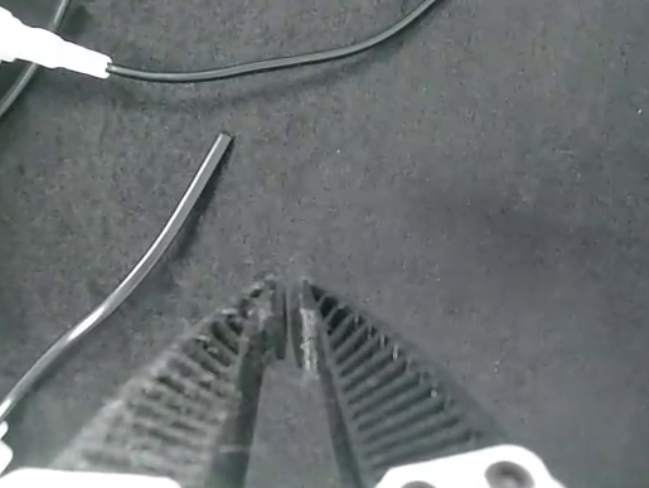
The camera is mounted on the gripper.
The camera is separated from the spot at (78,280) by 206 millimetres.
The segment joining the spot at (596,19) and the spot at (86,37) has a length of 179 millimetres.
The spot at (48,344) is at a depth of 208 millimetres.
